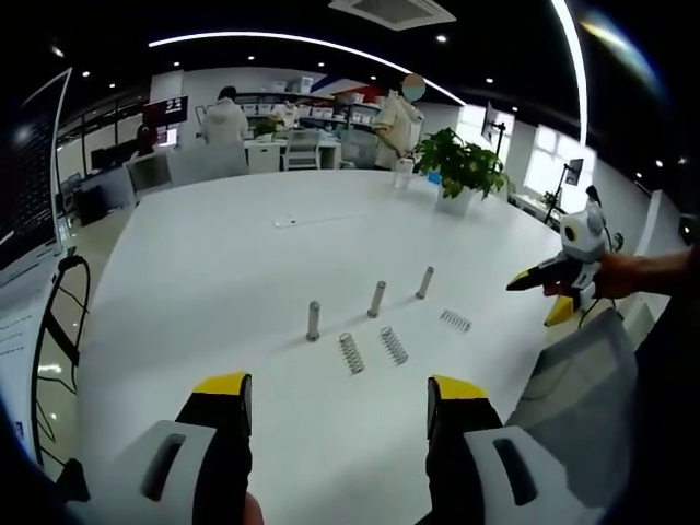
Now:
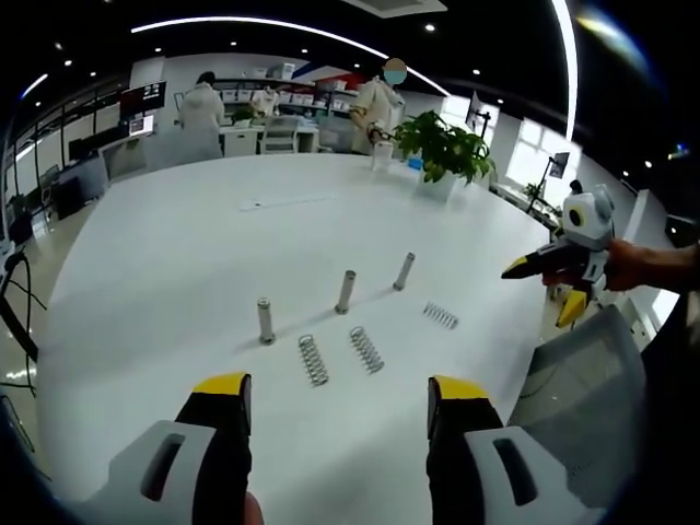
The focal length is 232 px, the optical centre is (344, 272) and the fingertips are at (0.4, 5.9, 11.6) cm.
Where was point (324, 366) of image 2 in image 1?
[361, 358]
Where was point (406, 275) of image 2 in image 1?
[426, 285]
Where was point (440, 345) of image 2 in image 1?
[454, 345]
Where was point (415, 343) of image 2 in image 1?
[433, 343]
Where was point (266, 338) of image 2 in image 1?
[312, 336]
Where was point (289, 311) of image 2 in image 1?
[330, 314]
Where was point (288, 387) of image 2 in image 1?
[328, 377]
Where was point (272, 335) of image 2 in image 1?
[317, 333]
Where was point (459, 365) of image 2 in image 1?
[470, 362]
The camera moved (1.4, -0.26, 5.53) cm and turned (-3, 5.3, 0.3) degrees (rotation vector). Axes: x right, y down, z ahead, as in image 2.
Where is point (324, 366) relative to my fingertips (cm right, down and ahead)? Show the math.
In image 1: (361, 358)
Lens distortion: small
With the camera's turn undone = (361, 358) rotated by (3, -5.3, -0.3) degrees = (340, 344)
Shift in y = 344 − 366 = -22 px
Pixels from centre = 344 − 272 = 72 px
Depth = (focal length × move down − pixels from centre × move ahead) / shift = (232 × (-0.26) − 72 × 5.53) / (-22) = (-60.32 − 398.16) / (-22) = -458.48 / (-22) = 20.8 cm
Right of the camera ≈ -1.8 cm
Down from the camera ≈ 8.9 cm
From the fingertips = (right, down, depth) − fingertips = (-1.8, 8.9, 20.8) − (0.4, 5.9, 11.6) = (-2.2, 3.0, 9.2) cm
Would the fingertips close on that exact spot? no
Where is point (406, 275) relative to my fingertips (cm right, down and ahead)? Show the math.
In image 1: (426, 285)
Lens distortion: small
With the camera's turn undone = (426, 285) rotated by (3, -5.3, -0.3) degrees = (402, 272)
Shift in x = 402 − 406 = -4 px, too small to triangulate
Depth ≈ 32.0 cm
Right of the camera ≈ 8.8 cm
Down from the camera ≈ 0.3 cm
From the fingertips = (right, down, depth) − fingertips = (8.8, 0.3, 32.0) − (0.4, 5.9, 11.6) = (8.4, -5.6, 20.4) cm
Would the fingertips close on that exact spot? no
